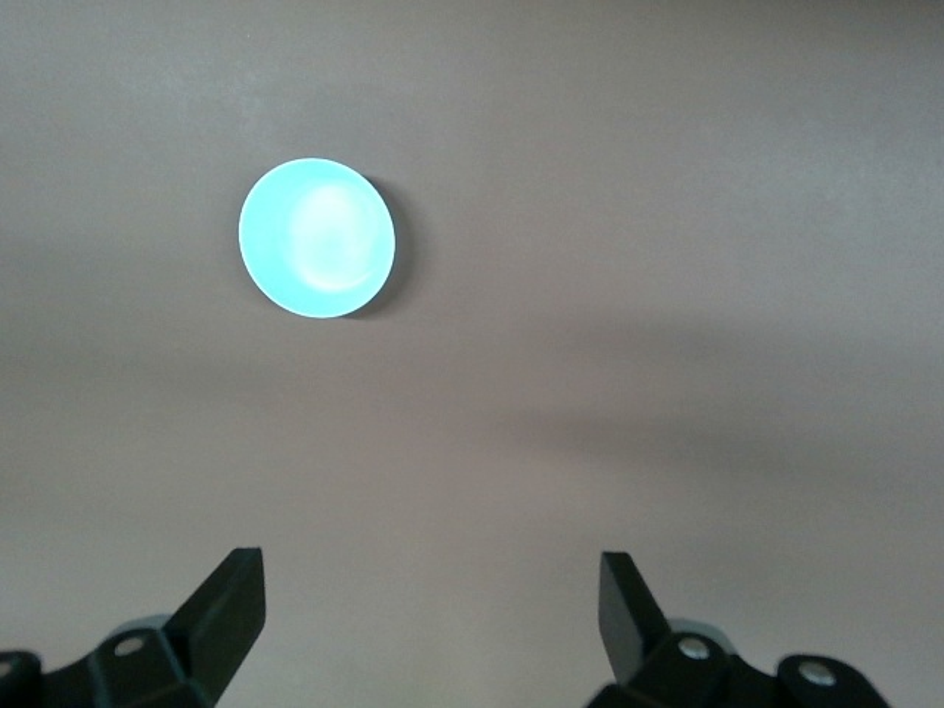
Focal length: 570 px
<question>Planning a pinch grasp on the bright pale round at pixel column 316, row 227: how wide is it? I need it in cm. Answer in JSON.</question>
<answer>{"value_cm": 11.7}</answer>
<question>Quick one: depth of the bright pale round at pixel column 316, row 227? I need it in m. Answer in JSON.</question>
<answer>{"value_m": 0.466}</answer>
